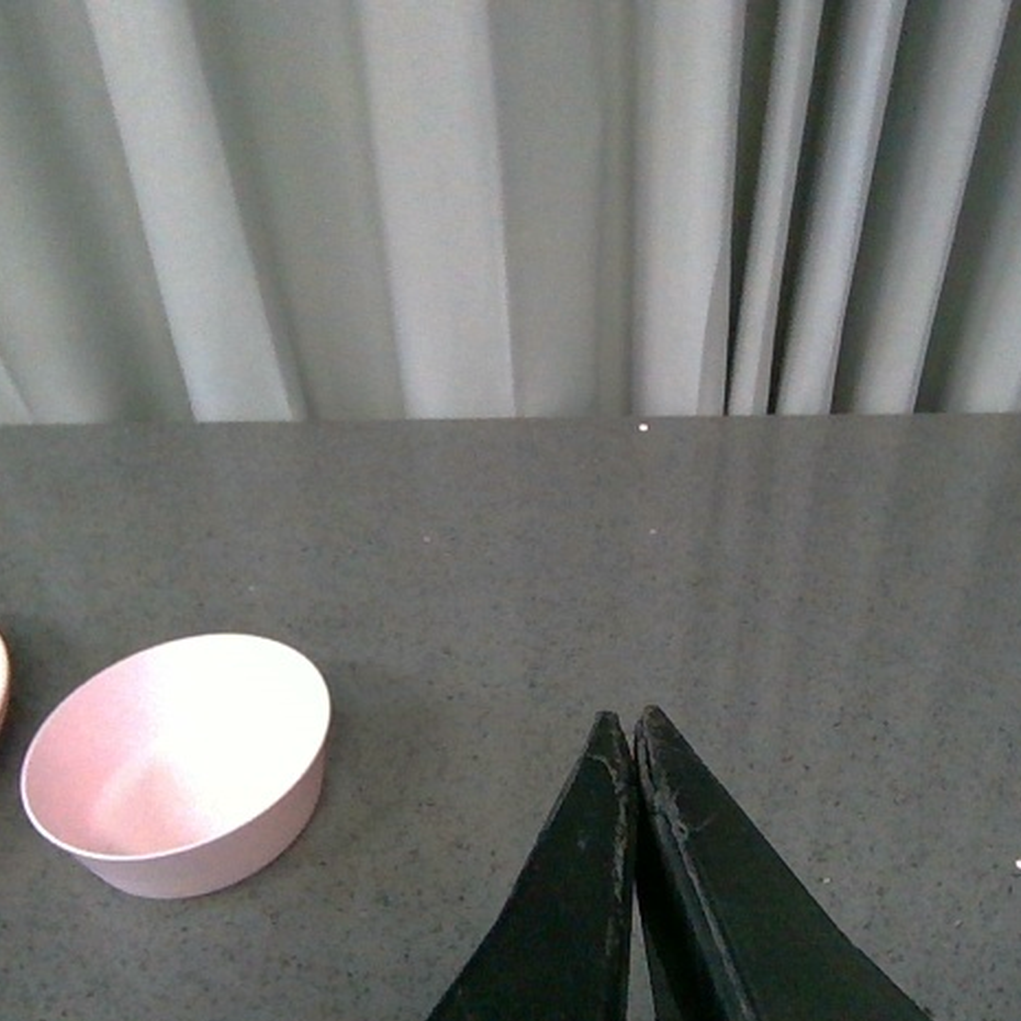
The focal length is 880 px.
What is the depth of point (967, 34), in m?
0.528
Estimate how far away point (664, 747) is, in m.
0.090
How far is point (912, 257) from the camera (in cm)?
61.8
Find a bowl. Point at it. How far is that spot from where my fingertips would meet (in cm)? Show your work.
Where the fingertips would meet: pixel (629, 733), depth ≈ 10.0 cm
Bowl: pixel (172, 773), depth ≈ 39.7 cm
Forward = object depth - fingertip depth = 39.7 - 10.0 = 29.7 cm
Right of the fingertips ≈ -18.5 cm
Down from the fingertips ≈ 8.5 cm
Distance = √(forward² + right² + down²) = √(29.7² + (-18.5)² + 8.5²) = 36.0 cm
